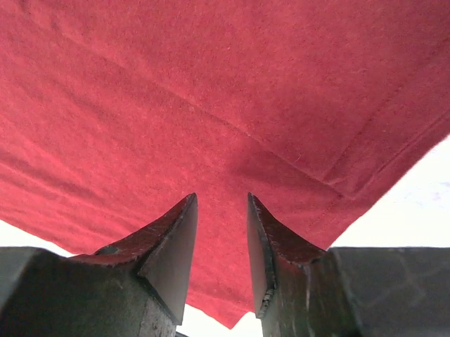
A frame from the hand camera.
Query: Tell me the along-axis distance from the gripper's tips to the cloth at pixel (211, 91).
Result: around 39 millimetres
Query: Relative to the gripper, how far over to the left or right is the cloth at pixel (211, 91)?
Result: left 5 millimetres
